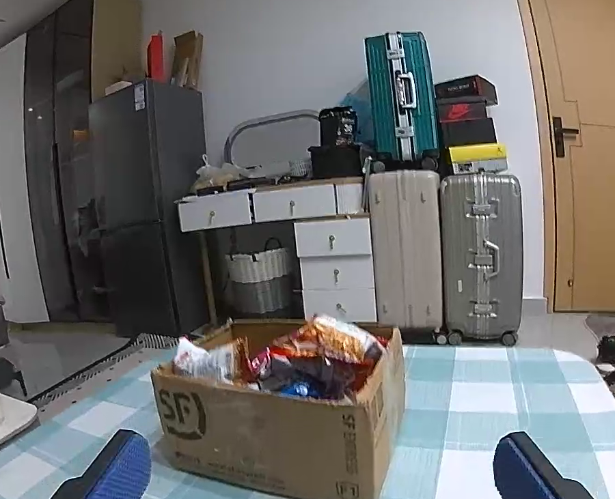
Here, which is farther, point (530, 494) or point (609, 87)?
point (609, 87)

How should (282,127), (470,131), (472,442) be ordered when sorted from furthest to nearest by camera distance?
1. (282,127)
2. (470,131)
3. (472,442)

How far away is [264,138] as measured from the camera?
254.2 cm

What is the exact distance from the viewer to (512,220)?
171.5 centimetres

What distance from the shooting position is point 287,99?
253.8 cm

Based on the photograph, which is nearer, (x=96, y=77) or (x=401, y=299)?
(x=401, y=299)

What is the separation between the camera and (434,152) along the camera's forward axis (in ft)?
6.216

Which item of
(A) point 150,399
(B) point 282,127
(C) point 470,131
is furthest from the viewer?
(B) point 282,127

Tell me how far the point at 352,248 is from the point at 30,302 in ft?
9.506

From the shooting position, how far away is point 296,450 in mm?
311

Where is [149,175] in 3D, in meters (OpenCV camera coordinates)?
(-0.923, -0.461, 2.341)

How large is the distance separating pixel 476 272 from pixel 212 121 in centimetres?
194.8

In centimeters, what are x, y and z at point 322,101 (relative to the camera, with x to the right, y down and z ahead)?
(8.7, -90.9, 246.4)

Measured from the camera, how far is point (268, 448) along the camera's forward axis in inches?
12.66

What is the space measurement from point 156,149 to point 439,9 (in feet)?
6.092

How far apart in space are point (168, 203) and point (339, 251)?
1.068m

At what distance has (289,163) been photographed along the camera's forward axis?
7.890 ft

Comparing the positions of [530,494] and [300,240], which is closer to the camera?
[530,494]

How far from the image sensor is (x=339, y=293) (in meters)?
2.088

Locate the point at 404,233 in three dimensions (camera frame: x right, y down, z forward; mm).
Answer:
(443, -78, 1899)

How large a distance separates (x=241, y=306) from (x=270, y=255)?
1.120 ft

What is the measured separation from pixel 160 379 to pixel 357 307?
1754 mm

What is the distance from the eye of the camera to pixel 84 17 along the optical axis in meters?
2.473
